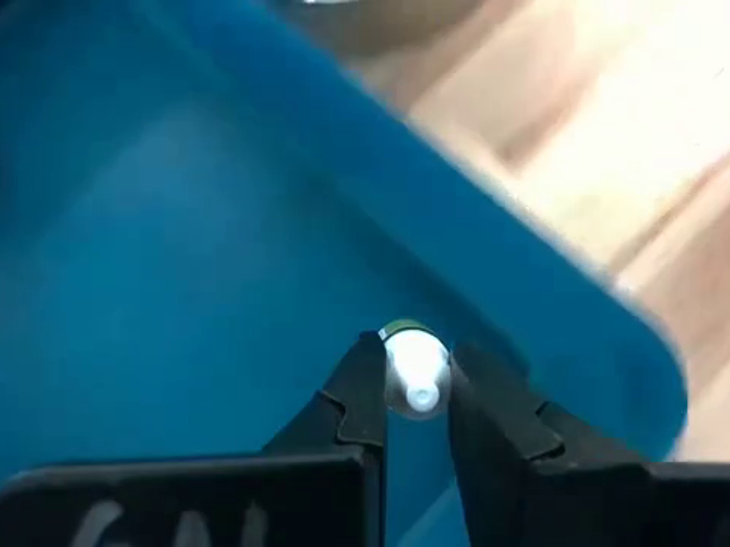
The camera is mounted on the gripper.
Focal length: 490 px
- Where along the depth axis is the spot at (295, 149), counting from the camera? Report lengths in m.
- 0.171m
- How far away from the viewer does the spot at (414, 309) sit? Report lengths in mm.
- 160mm
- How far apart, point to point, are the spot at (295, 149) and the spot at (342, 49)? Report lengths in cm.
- 4.0cm
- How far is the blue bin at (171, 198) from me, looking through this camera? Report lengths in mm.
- 173mm
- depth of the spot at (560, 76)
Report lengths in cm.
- 16.8cm
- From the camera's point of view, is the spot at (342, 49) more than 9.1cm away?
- yes
